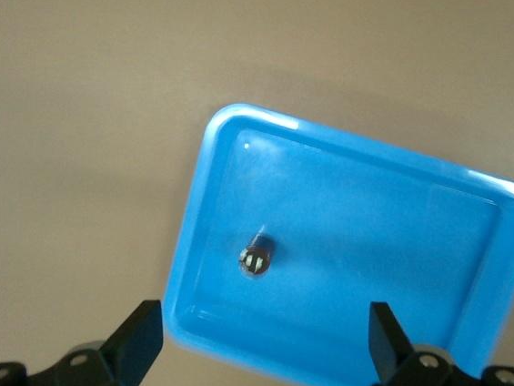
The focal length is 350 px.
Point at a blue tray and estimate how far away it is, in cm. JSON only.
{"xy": [368, 219], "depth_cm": 36.9}
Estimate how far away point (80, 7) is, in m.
0.365
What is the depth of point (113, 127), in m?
0.379
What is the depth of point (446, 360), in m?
0.105
